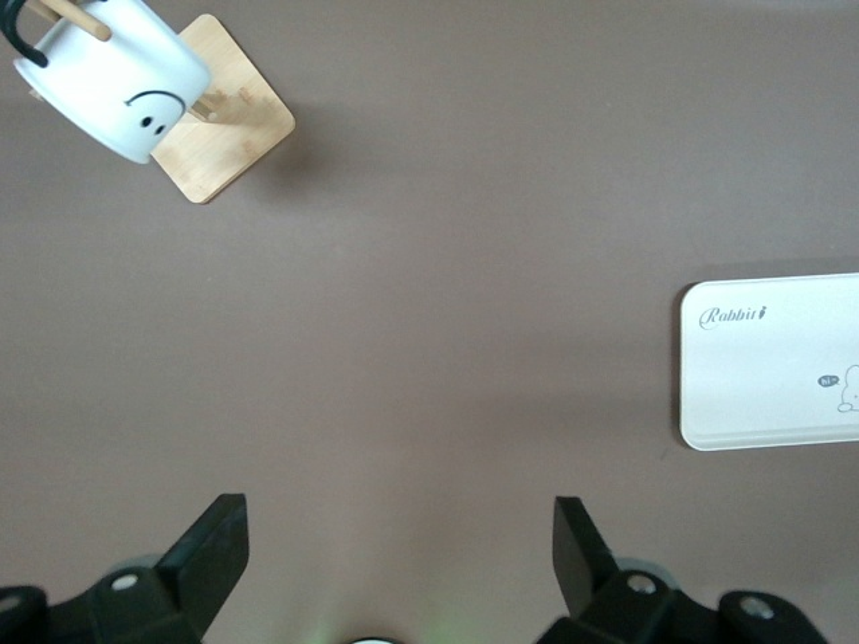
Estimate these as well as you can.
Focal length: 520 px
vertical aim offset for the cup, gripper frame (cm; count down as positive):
-20.0
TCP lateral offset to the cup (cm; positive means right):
-18.5
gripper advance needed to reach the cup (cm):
18.1
